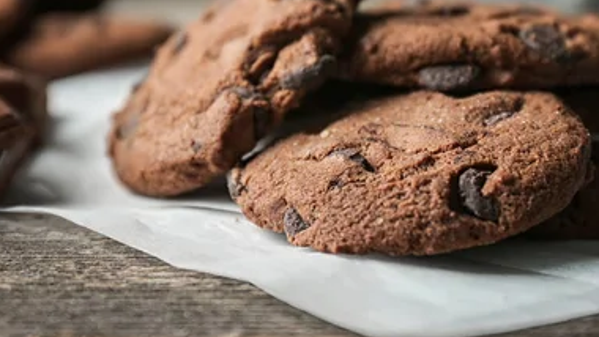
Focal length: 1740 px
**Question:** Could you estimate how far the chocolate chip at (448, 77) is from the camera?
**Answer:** 372 mm.

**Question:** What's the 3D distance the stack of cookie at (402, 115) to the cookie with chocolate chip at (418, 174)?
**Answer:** 24 mm.

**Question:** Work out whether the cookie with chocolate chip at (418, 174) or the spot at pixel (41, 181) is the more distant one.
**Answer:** The spot at pixel (41, 181).

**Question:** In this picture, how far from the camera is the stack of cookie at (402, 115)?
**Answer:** 368 mm.

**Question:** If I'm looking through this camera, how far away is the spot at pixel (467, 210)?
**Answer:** 340 mm.

